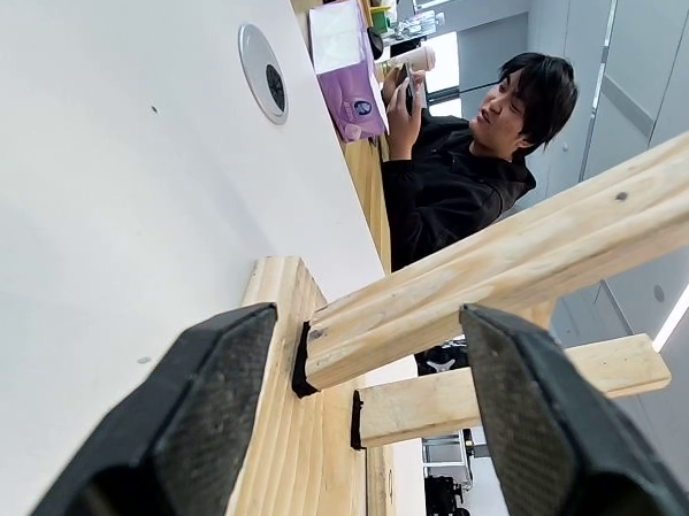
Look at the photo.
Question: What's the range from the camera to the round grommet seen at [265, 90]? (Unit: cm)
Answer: 27.2 centimetres from the camera.

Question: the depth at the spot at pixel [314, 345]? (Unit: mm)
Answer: Roughly 175 millimetres.

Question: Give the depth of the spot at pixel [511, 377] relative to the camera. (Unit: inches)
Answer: Close to 2.7 inches.

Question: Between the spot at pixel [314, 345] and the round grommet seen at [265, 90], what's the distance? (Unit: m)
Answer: That's roughly 0.200 metres.

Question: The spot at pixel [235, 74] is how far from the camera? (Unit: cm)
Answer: 23.4 centimetres or so.

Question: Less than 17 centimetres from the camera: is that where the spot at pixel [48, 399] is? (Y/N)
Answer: Y

